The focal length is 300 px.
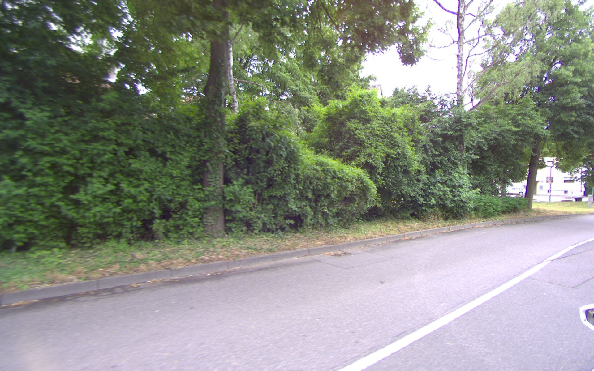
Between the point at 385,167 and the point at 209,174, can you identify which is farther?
the point at 385,167

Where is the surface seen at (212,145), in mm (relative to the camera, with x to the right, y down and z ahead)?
(-1856, -865, 6501)

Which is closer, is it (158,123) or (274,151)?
(158,123)

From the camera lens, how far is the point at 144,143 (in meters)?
5.87

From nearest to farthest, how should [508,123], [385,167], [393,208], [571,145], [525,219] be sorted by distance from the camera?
[385,167] < [393,208] < [508,123] < [525,219] < [571,145]

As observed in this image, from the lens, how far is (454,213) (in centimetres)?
1324

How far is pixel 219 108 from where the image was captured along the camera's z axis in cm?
663

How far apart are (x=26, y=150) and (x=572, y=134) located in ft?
71.7

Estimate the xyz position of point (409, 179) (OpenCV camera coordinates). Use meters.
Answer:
(3.88, -0.27, 10.76)

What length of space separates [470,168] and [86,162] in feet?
52.7

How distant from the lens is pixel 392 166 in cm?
1060

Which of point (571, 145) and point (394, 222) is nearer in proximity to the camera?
point (394, 222)

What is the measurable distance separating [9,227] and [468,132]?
623 inches

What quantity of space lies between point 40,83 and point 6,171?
1.48 meters

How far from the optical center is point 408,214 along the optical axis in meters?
12.1

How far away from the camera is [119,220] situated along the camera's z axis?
18.7 ft

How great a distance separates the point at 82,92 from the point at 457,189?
1259 cm

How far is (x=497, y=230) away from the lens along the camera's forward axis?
10.9m

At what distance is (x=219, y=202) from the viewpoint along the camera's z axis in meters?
6.58

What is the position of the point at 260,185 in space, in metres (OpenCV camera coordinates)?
(-0.96, -0.04, 7.48)

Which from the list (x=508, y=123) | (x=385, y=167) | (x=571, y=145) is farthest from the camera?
(x=571, y=145)

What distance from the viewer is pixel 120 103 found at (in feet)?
17.0

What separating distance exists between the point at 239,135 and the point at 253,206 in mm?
1689
